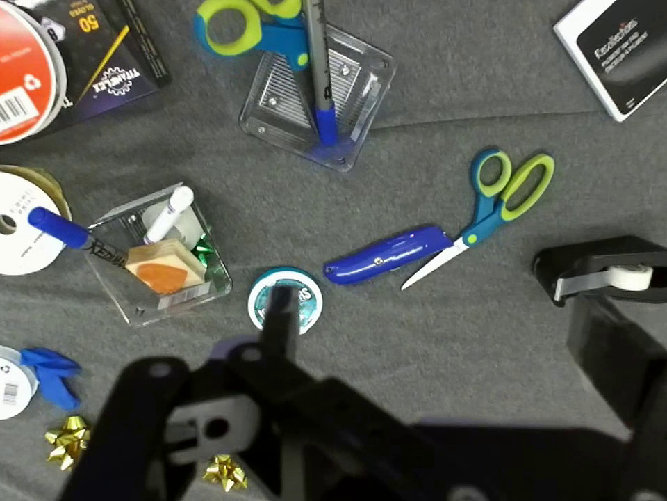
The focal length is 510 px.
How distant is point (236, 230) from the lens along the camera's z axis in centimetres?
51.7

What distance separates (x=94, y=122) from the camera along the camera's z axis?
1.501 feet

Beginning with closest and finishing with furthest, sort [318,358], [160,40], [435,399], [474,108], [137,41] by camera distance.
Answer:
[137,41], [160,40], [474,108], [318,358], [435,399]

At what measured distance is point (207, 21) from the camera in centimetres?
32.8

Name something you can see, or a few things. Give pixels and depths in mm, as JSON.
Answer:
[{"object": "white marker", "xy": [168, 213], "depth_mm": 415}, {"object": "blue knife", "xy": [387, 256], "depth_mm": 540}, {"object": "wooden block", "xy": [182, 260], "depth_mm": 450}, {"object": "tape dispenser", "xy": [630, 254], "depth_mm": 535}, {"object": "blue-capped marker", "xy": [60, 226], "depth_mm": 382}]

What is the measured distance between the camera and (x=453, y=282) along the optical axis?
58.0 centimetres

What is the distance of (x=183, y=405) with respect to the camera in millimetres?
103

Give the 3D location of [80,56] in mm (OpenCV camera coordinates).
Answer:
(-189, -145, 389)

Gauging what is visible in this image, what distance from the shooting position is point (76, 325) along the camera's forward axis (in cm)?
53.3

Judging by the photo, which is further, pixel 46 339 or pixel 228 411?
pixel 46 339

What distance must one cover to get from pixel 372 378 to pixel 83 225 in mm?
359

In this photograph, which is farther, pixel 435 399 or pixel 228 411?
pixel 435 399

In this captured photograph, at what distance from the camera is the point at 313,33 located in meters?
0.38

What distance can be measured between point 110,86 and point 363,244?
0.912ft

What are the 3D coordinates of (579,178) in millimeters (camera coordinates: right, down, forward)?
(269, -78, 551)

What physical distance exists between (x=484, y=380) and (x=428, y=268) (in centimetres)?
18.6

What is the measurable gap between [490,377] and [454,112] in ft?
1.11

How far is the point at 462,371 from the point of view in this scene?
0.63 m
